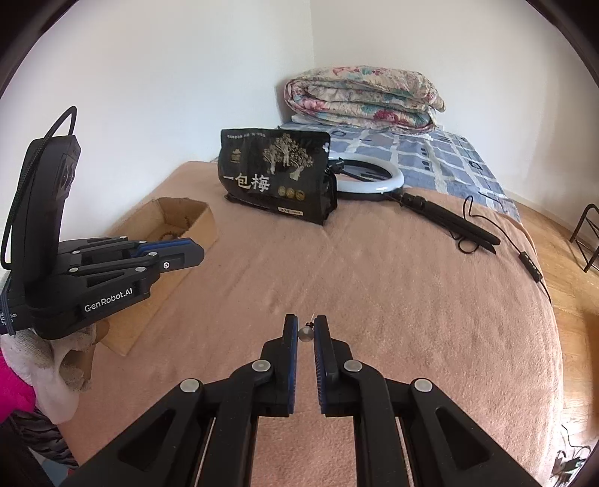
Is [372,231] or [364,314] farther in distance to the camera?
[372,231]

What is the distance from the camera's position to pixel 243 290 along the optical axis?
0.961 ft

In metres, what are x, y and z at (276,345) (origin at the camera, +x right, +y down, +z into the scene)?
(-0.010, 0.035, 0.090)

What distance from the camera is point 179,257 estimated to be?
0.525 feet

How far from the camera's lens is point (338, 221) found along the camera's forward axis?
0.39 m

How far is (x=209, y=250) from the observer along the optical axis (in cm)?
35.4

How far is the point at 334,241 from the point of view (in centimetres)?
35.1

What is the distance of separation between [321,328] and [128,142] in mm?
668

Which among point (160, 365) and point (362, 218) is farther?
point (362, 218)

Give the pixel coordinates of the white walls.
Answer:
(167, 75)

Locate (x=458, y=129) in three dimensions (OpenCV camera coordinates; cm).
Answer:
(99.6, -83.1, 103.4)

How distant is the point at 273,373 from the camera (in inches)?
2.87

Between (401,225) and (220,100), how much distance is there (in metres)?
0.76

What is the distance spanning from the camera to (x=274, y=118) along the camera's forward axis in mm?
1000

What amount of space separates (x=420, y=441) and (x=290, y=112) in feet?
4.46

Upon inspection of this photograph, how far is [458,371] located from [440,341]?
0.04 m

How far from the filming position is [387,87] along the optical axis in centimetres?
72.2

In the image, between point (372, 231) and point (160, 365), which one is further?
point (372, 231)
